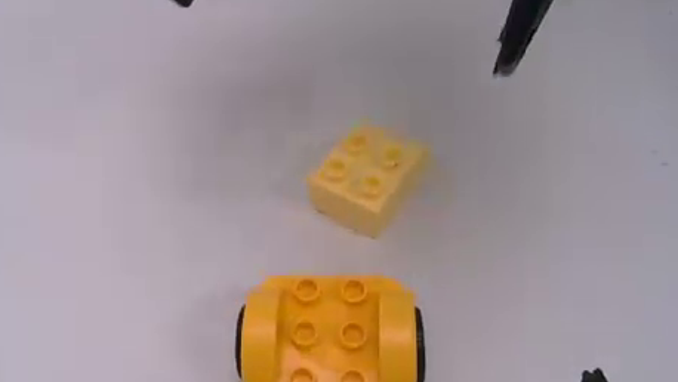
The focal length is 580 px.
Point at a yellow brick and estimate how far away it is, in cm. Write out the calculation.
Pixel: (367, 179)
Opposite edges: (334, 220), (393, 134)
Span in pixels = sqrt((393 - 334)^2 + (220 - 134)^2) = 104 px
Actual span ≈ 4.3 cm
Depth = focal length * actual span / span in pixels = 580 * 4.3 / 104 = 24.0 cm
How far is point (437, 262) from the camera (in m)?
0.226
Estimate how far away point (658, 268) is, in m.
0.215
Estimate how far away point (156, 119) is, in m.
0.290
